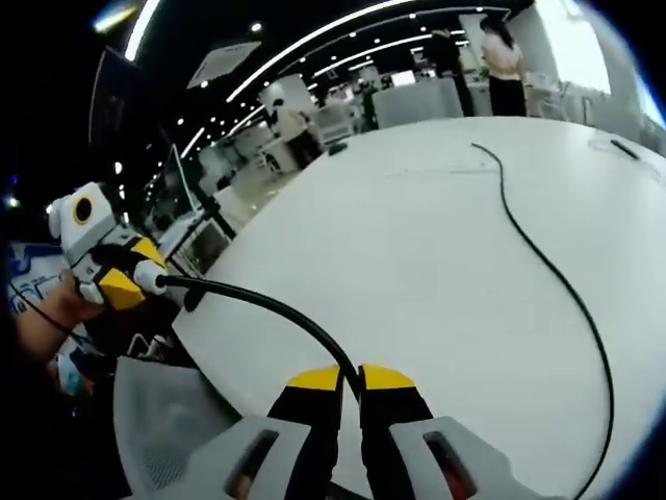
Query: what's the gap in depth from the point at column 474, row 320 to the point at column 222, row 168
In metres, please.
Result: The point at column 222, row 168 is more remote from the camera than the point at column 474, row 320 by 4.42 metres.
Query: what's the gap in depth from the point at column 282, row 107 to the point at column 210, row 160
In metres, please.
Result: The point at column 210, row 160 is more remote from the camera than the point at column 282, row 107 by 1.63 metres.
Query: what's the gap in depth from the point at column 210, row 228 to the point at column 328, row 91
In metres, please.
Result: The point at column 328, row 91 is more remote from the camera than the point at column 210, row 228 by 0.82 metres.
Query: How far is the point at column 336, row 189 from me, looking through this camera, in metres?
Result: In this image, the depth of the point at column 336, row 189 is roughly 0.59 metres.
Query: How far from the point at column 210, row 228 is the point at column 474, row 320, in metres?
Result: The distance from the point at column 474, row 320 to the point at column 210, row 228 is 1.99 metres.
